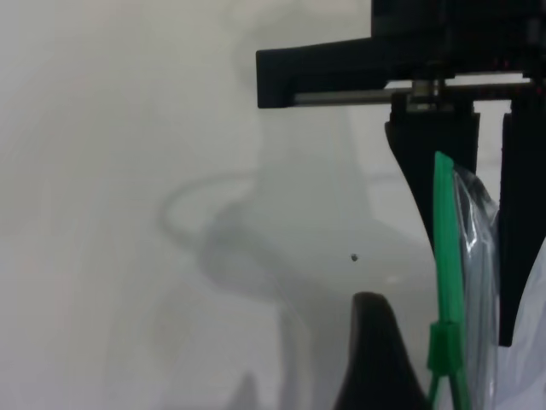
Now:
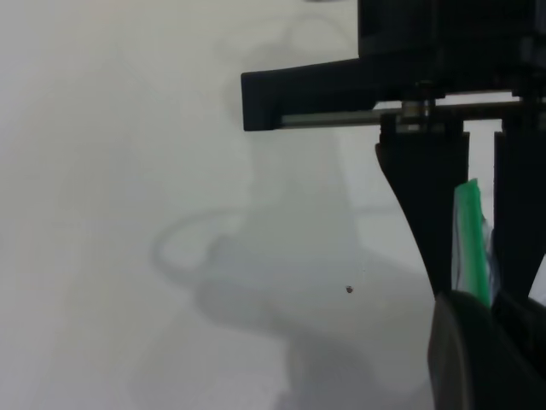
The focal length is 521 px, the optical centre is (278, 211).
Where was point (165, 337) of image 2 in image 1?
[169, 300]
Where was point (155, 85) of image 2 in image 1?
[163, 47]
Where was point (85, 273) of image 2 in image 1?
[91, 234]
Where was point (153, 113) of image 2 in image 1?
[160, 75]
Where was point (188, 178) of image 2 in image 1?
[195, 143]
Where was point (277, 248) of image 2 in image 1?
[283, 216]
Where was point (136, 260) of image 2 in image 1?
[142, 223]
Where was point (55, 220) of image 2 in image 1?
[60, 181]
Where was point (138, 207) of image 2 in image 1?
[144, 171]
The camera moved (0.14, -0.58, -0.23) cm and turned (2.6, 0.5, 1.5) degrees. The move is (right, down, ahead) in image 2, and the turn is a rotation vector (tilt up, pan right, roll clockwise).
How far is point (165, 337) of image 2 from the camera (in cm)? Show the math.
In image 1: (169, 300)
Lens distortion: small
Corrected for the turn = (169, 300) rotated by (-2.6, -0.5, -1.5) degrees = (166, 328)
Parallax in y = 328 − 337 = -9 px, too small to triangulate
Depth ≈ 29.1 cm
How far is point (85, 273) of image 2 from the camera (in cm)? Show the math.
In image 1: (91, 234)
Lens distortion: small
Corrected for the turn = (91, 234) rotated by (-2.6, -0.5, -1.5) degrees = (86, 263)
Parallax in y = 263 − 273 = -10 px
Pixels from centre = 263 − 211 = 52 px
Depth = (focal length × move down − pixels from centre × move ahead) / parallax = (521 × (-0.58) − 52 × (-0.23)) / (-10) = (-302.18 − (-11.96)) / (-10) = -290.22 / (-10) = 29.0 cm
